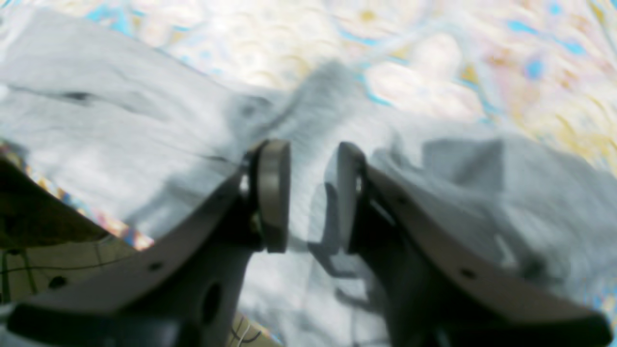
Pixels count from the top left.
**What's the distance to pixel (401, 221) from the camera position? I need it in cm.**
7.3 cm.

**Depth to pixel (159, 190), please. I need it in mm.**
239 mm.

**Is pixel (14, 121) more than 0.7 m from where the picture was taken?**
No.

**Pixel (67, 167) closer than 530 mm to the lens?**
Yes.

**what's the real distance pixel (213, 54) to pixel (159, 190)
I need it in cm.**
13.1 cm.

